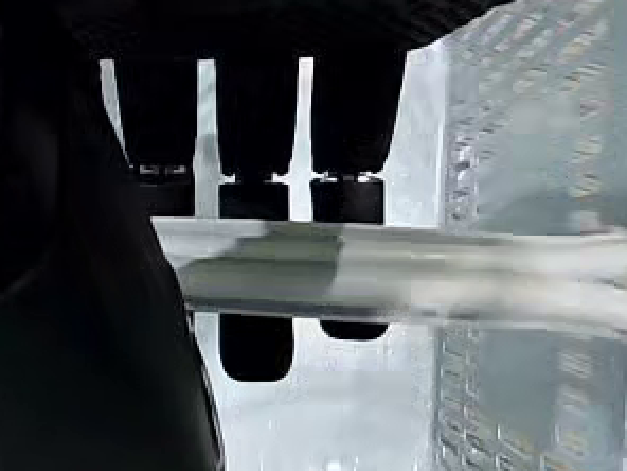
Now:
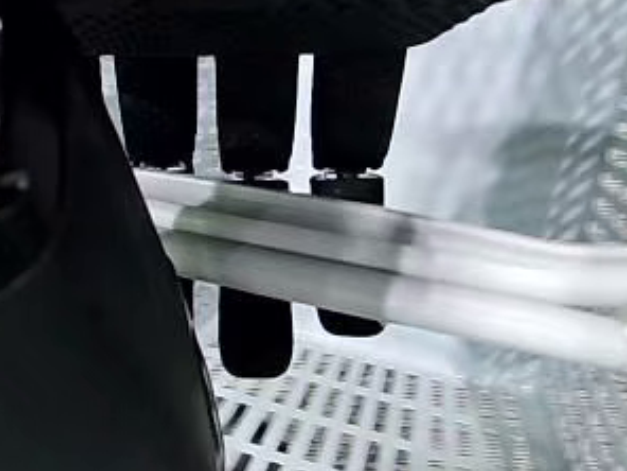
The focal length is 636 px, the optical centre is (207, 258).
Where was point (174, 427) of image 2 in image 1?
on the gripper
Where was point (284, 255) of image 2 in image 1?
moved
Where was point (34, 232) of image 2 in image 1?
on the gripper
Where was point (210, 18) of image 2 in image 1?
on the gripper
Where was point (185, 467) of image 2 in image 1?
on the gripper
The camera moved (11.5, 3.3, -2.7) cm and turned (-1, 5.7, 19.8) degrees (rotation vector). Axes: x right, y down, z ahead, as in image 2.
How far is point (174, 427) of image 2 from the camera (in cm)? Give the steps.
Same point in image 1: it moves with the camera, so can't triangulate
Depth ≈ 7.7 cm
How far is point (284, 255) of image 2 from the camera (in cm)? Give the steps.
Same point in image 1: it moved, so can't triangulate
Depth ≈ 10.9 cm
